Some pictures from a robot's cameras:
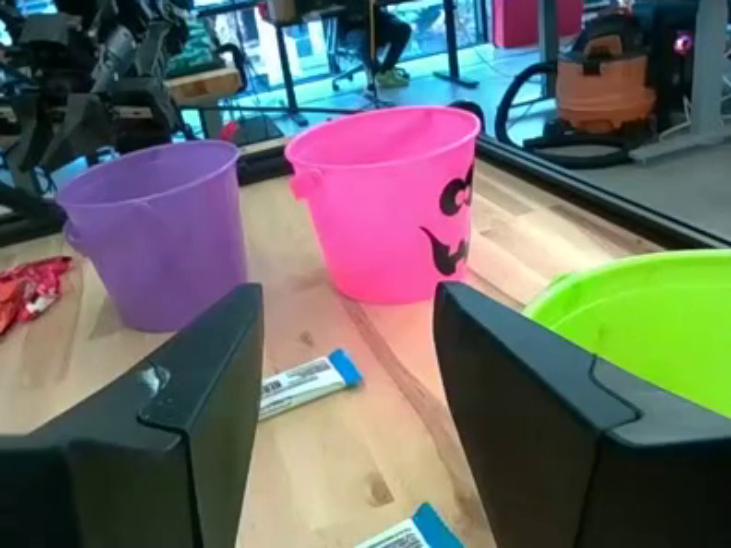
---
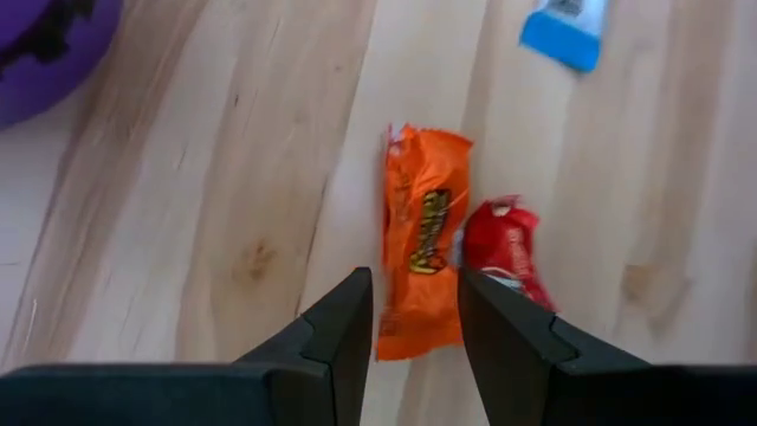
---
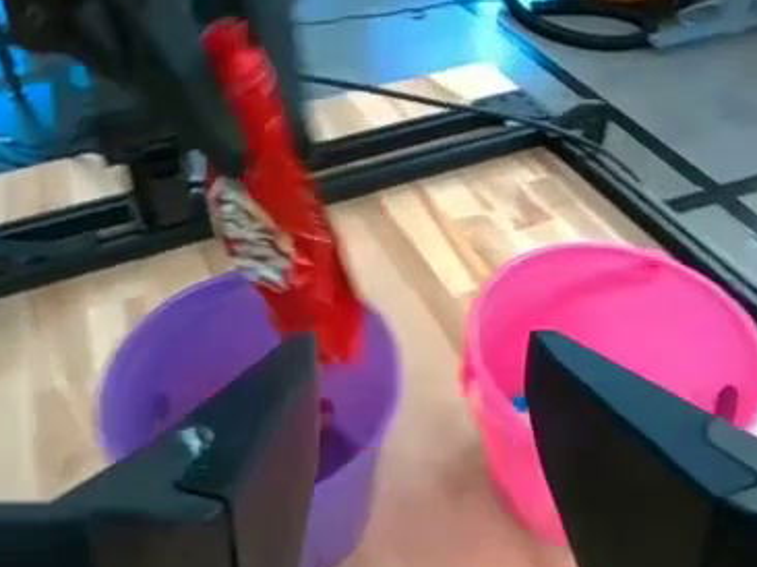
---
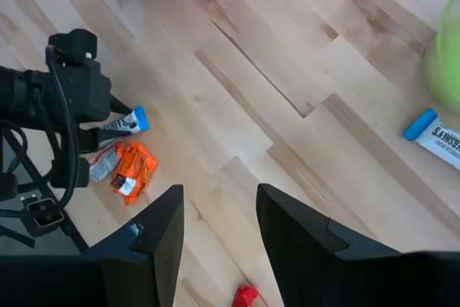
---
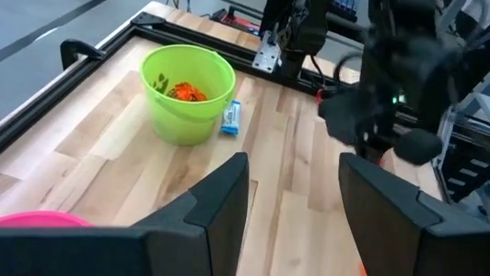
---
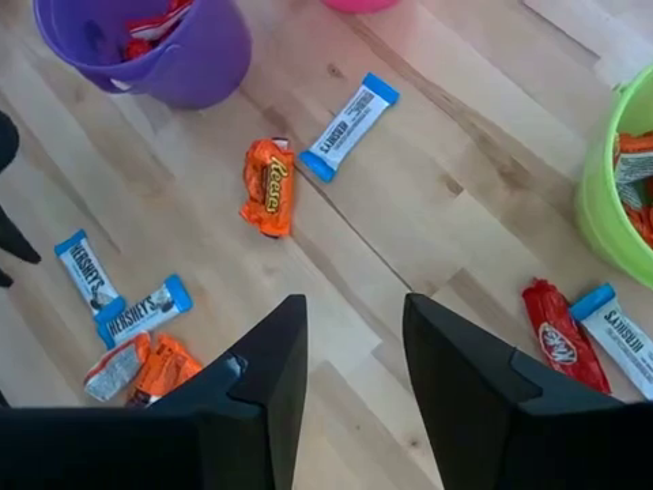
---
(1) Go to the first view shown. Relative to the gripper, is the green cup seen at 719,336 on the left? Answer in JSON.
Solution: {"estimate": false}
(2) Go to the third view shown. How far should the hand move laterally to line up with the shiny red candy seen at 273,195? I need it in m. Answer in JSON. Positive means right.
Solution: {"right_m": -0.032}
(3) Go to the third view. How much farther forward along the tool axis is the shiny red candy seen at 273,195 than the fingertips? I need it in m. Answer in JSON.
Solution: {"estimate_m": 0.042}
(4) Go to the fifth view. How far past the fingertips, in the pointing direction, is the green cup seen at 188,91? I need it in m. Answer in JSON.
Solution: {"estimate_m": 0.396}
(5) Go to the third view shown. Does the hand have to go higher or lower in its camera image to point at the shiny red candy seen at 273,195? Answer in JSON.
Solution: {"estimate": "up"}
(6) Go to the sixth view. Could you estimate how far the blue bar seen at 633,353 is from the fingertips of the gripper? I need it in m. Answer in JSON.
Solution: {"estimate_m": 0.287}
